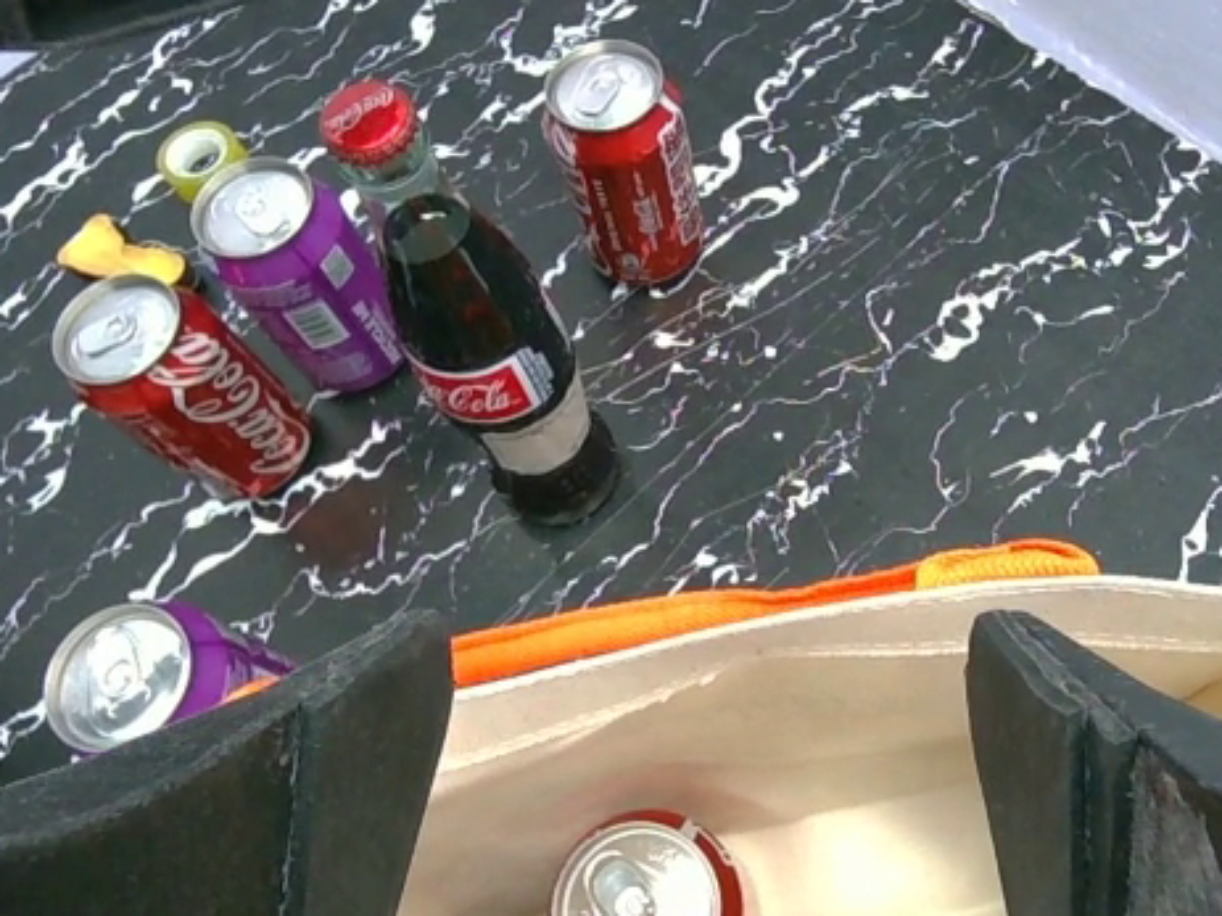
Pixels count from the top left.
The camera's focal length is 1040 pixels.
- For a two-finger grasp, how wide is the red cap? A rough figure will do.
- 1 in
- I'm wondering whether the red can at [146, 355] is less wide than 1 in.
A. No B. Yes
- A
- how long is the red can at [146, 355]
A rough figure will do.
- 5 in
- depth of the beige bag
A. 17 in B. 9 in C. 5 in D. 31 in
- A
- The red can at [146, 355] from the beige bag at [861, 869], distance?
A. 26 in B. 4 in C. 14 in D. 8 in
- C
